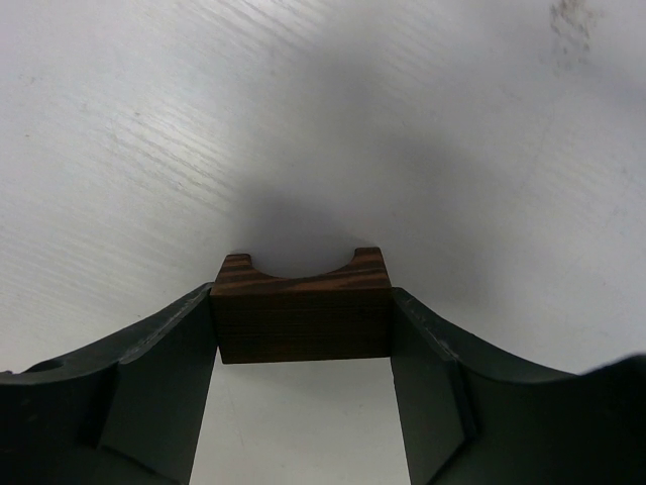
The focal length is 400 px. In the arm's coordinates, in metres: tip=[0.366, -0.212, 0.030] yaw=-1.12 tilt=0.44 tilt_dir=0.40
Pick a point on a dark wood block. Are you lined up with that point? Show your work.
Dark wood block: at (330, 315)
Spot straight below the gripper: (304, 294)
Offset right in the image ~ 0.009 m
Offset up in the image ~ 0.002 m
Image right, in the arm's axes = (cos(yaw), sin(yaw)) = (cos(-1.12), sin(-1.12)) = (0.436, -0.900)
Image up, in the arm's axes = (-sin(yaw), cos(yaw)) = (0.900, 0.436)
Move = offset right * image right + offset up * image up = 0.009 * (0.436, -0.900) + 0.002 * (0.900, 0.436) = (0.006, -0.007) m
Target = tip + move = (0.366, -0.212) + (0.006, -0.007) = (0.372, -0.219) m
Distance to move = sqrt(0.006**2 + (-0.007)**2) = 0.009 m
Lined up (within 0.02 m)? 0.009 < 0.02, so yes
